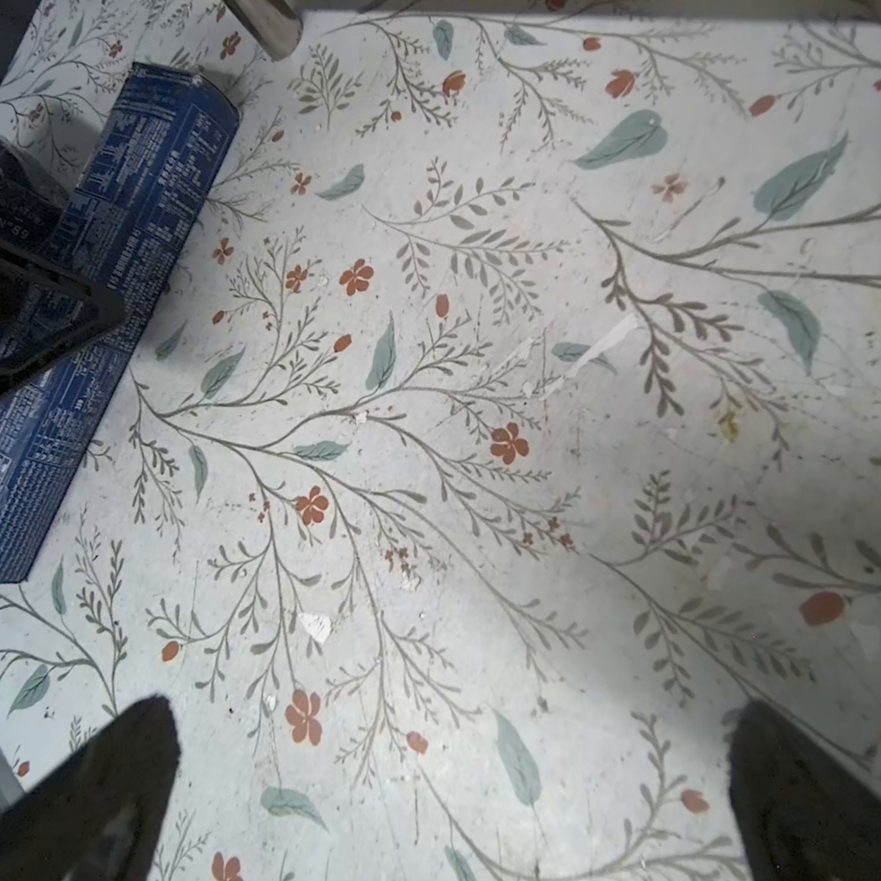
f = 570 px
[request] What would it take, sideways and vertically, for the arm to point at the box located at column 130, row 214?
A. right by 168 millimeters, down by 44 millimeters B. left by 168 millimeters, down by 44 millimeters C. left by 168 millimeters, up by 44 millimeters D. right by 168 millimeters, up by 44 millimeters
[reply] C
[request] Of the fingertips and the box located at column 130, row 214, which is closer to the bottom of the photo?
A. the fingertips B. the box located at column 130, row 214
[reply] A
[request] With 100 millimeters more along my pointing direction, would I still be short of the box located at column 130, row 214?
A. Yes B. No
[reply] A
